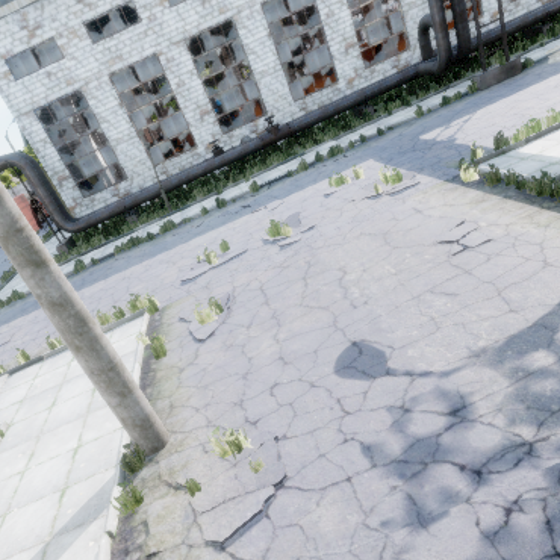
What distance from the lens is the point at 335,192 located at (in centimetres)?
1603

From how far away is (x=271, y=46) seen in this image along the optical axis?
28.7 meters

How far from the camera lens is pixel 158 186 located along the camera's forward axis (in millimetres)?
25490

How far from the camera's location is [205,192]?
24.7m

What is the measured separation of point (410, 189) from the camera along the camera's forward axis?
43.9 ft

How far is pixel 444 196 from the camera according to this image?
1203cm

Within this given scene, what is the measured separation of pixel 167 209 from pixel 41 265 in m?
19.1

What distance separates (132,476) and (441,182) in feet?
34.0

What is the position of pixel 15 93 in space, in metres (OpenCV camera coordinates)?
(-14.12, -9.78, 26.96)

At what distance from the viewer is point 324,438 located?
594 cm

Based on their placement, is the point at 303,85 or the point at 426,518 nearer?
the point at 426,518

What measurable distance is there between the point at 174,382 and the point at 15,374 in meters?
6.21

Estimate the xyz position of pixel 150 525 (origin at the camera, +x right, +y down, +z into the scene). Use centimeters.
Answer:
(-158, 301, 553)

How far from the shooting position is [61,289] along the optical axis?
6.07 meters

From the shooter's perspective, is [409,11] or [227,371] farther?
[409,11]

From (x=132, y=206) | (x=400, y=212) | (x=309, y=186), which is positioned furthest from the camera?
(x=132, y=206)

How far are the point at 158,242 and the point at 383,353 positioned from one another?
14.3 meters

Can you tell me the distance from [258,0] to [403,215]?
21108 millimetres

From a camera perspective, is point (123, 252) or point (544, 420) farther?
point (123, 252)

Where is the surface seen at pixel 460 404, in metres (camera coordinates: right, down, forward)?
(2.13, 1.49, 5.62)

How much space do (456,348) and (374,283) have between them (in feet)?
9.41

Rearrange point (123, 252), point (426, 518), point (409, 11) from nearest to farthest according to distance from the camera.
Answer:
point (426, 518)
point (123, 252)
point (409, 11)

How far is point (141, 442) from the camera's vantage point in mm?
6879
